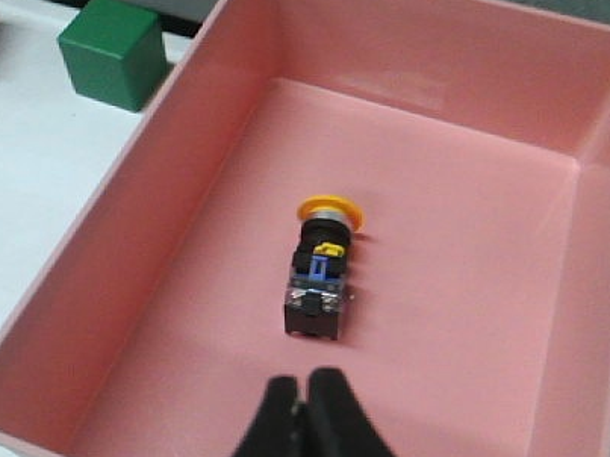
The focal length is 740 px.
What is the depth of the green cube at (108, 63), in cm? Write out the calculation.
Actual size ≈ 6.5 cm
Edges: (98, 98), (128, 4)
Size in the image = √((128 − 98)² + (98 − 4)²) = 99 px
Depth = focal length × actual size / size in the image = 740 × 6.5 / 99 = 48.6 cm
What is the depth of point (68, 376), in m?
0.352
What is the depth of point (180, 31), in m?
0.557
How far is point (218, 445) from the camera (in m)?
0.372
